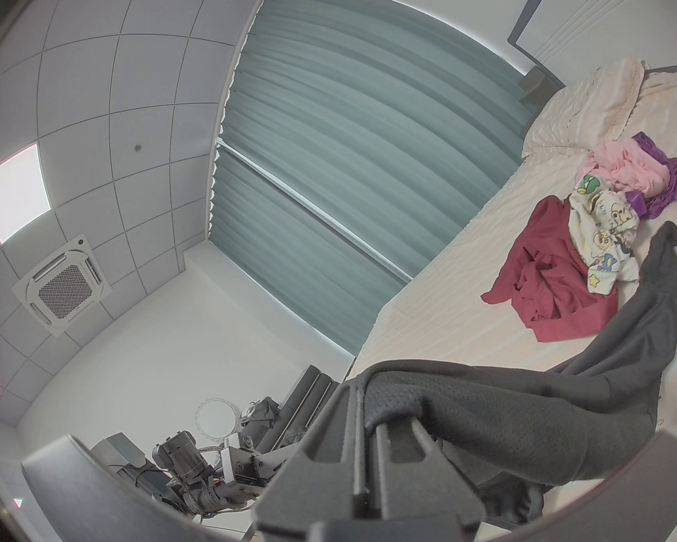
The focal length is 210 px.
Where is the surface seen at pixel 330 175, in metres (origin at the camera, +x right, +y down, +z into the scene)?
(-0.081, -0.812, 1.731)

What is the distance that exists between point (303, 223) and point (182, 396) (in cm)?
247.5

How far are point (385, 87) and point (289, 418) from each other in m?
3.147

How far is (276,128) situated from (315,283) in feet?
5.472

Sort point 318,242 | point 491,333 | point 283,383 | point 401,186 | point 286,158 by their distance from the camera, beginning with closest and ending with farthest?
point 491,333
point 401,186
point 286,158
point 318,242
point 283,383

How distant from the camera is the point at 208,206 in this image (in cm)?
270.6

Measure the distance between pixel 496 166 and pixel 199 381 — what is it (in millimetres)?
3620

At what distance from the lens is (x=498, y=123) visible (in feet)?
3.238

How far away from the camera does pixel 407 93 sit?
1148mm

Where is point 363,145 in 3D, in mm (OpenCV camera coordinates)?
(173, -959, 1479)

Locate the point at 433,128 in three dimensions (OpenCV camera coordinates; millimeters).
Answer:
(628, -980, 1202)

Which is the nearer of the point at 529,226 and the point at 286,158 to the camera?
the point at 529,226

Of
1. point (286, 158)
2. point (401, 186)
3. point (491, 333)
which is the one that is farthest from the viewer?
point (286, 158)

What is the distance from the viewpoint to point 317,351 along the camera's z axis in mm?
2766

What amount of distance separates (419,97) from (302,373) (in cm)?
307.0

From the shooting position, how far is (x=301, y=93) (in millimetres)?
1448

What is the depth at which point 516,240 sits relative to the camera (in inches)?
20.13

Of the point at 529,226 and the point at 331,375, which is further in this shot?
the point at 331,375

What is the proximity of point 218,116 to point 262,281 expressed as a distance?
214.0 centimetres

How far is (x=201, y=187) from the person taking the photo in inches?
93.90

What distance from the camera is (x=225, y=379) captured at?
2335 millimetres

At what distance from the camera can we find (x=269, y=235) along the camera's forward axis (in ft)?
7.997

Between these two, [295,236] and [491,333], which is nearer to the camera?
[491,333]
